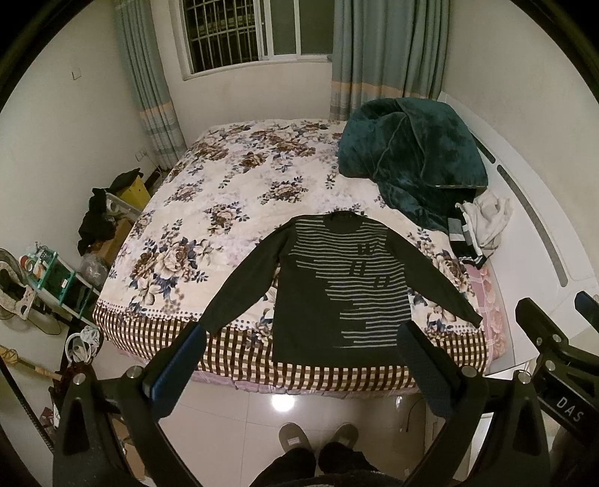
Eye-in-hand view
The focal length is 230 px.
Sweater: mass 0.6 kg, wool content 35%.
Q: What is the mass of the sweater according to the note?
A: The sweater's mass is given as 0.6 kg.
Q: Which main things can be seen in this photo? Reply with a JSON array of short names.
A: ["bed", "sweater", "blanket", "curtains", "window", "tiled floor", "shoes", "gripper arms"]
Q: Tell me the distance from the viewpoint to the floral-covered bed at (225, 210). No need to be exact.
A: around 97 cm
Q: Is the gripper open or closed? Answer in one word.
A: Open
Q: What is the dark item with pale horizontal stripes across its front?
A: It is a long-sleeved sweater.
